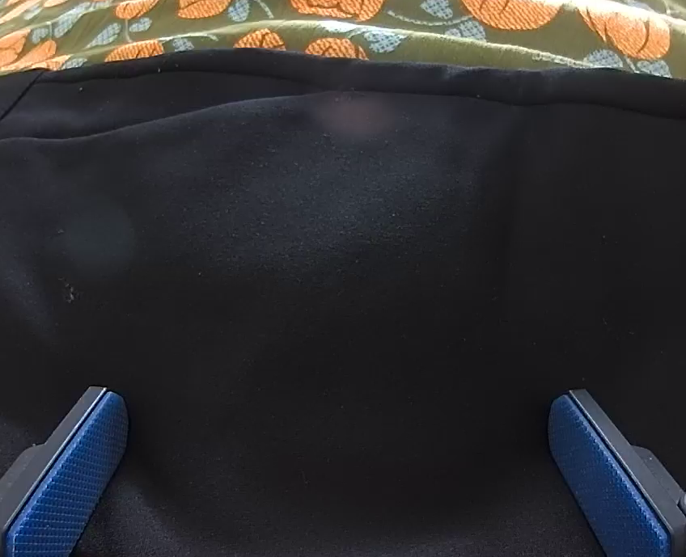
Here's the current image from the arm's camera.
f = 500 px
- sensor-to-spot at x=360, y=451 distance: 94 mm
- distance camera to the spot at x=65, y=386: 101 mm
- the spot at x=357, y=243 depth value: 116 mm
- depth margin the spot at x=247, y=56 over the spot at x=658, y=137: 38 mm
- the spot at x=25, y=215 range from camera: 129 mm
